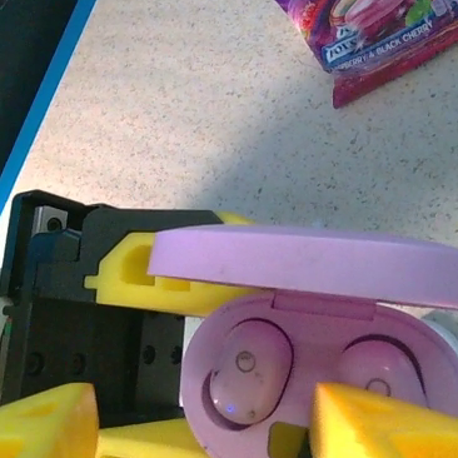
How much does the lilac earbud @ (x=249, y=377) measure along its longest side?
Around 2.2 cm
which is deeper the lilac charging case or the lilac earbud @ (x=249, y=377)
The lilac earbud
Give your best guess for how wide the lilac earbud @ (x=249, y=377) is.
Around 1.4 cm
